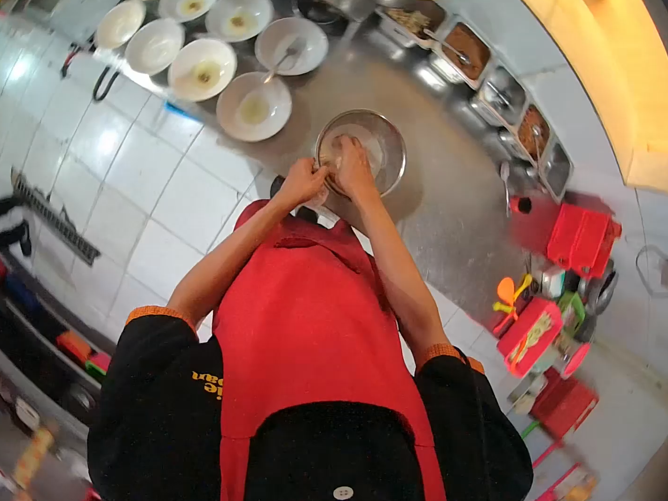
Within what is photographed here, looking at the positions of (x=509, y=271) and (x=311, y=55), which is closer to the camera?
(x=311, y=55)

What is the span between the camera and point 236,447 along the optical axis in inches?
6.66

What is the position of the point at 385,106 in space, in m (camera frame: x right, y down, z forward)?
(0.139, -0.373, 0.684)

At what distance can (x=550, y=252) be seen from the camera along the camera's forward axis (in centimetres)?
85.4

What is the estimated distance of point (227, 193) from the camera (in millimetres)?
1408

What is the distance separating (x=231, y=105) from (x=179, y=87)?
5.89 inches

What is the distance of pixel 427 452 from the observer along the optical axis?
0.198 meters

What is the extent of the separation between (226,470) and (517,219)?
3.276ft

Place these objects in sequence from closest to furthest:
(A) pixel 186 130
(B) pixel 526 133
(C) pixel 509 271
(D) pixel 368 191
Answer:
(D) pixel 368 191 → (B) pixel 526 133 → (C) pixel 509 271 → (A) pixel 186 130

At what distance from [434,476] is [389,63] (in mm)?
850

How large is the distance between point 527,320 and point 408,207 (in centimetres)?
73.3

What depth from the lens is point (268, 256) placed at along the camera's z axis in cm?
46.4

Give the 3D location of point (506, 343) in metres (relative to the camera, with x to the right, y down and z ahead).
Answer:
(0.681, 0.367, 0.953)

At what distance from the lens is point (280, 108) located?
0.574 m

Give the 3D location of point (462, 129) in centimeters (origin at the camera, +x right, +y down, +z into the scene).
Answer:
(37.5, -34.3, 72.8)

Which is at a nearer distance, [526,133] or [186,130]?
[526,133]

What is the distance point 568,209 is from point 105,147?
7.316ft

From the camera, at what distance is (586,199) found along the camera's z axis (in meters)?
0.704

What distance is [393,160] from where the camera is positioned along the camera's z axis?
652 millimetres

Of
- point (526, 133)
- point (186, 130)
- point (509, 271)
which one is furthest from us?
point (186, 130)

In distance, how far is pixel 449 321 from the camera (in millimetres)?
2054

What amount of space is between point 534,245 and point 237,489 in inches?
44.43
